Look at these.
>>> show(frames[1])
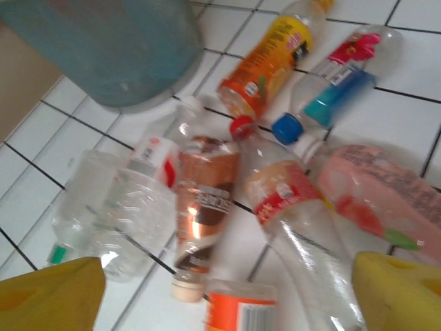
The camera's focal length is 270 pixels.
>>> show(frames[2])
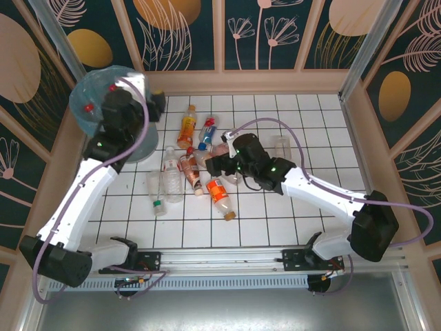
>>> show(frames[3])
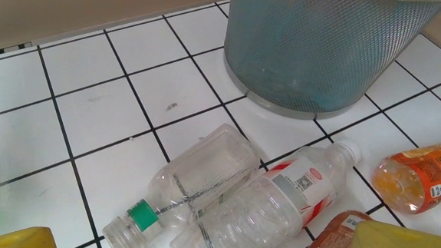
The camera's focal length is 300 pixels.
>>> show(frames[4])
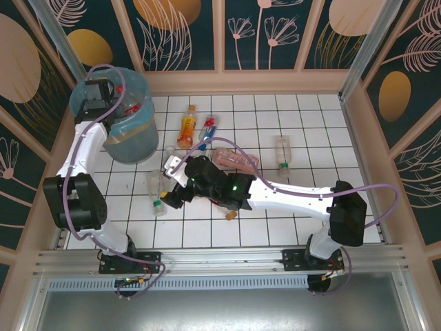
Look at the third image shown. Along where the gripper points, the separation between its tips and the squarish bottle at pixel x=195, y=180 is 17 cm.
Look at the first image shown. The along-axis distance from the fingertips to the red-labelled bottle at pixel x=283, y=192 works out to 13 cm.
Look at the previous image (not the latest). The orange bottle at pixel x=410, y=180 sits 30 cm from the gripper's fingertips.
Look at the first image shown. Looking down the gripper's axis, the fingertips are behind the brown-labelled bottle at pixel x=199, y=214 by 15 cm.
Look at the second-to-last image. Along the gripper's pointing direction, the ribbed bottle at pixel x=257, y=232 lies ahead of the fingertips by 13 cm.
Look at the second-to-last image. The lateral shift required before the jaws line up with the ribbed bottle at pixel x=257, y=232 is 5 cm right.
